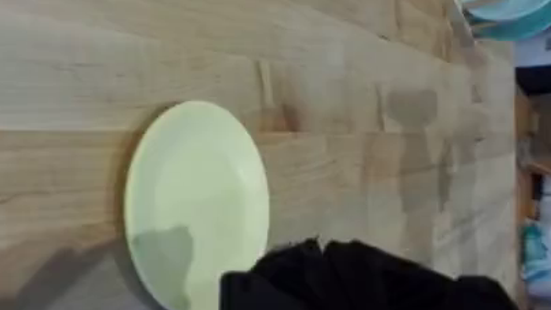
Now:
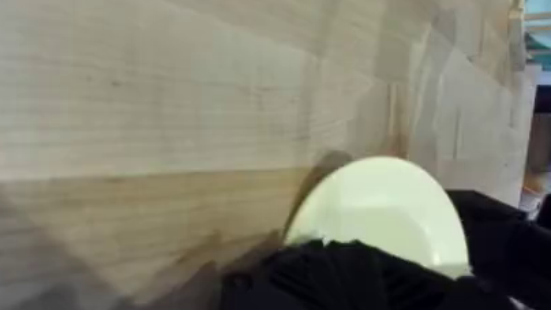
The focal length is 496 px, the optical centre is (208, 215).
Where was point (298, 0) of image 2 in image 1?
out of view
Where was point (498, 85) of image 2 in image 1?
[442, 62]
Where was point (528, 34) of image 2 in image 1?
[466, 10]
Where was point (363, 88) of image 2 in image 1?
[219, 64]
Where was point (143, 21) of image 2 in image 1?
out of view
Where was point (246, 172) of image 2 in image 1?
[69, 133]
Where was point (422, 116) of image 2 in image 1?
[317, 90]
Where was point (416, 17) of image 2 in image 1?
[285, 0]
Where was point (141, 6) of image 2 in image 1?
out of view
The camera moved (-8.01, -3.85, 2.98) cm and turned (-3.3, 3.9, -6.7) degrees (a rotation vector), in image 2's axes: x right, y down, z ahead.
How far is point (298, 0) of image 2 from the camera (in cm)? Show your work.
Match in image 1: out of view, so can't triangulate
Depth by eye ≈ 18.5 cm
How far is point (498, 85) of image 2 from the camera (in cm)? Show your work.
Match in image 1: (442, 62)
Lens distortion: small
Without the rotation = (442, 62) rotated by (3.3, -3.9, 6.7) degrees = (423, 62)
Parallax in x = 423 − 498 = -75 px
Pixels from centre = 423 − 208 = 215 px
Depth = (focal length × move right − pixels from centre × move ahead) ÷ parallax = (496 × (-8.01) − 215 × 2.98) ÷ (-75) = (-3972.96 − 640.7) ÷ (-75) = -4613.66 ÷ (-75) = 61.5 cm
